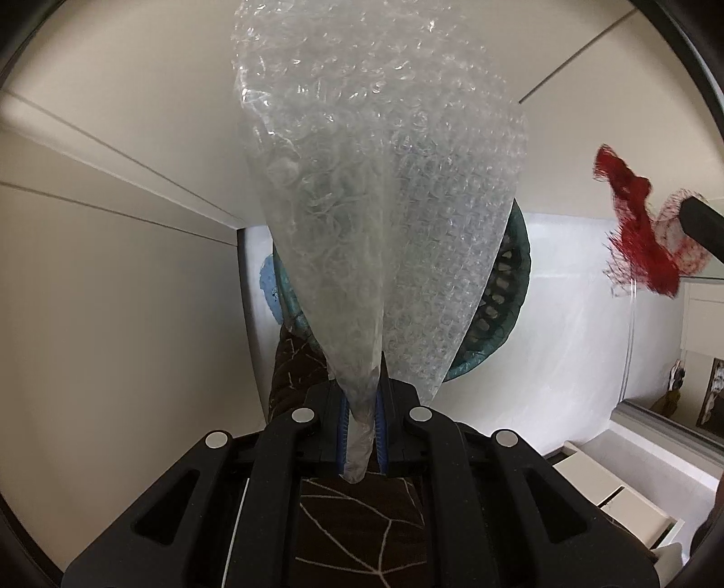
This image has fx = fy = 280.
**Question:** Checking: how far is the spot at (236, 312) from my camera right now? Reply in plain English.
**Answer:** Estimated at 62.1 cm.

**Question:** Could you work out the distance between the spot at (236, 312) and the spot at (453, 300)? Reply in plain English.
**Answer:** I get 58.9 cm.

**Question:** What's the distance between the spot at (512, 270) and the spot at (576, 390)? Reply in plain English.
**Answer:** Estimated: 110.9 cm.

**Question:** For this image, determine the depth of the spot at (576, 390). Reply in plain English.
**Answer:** About 92.8 cm.

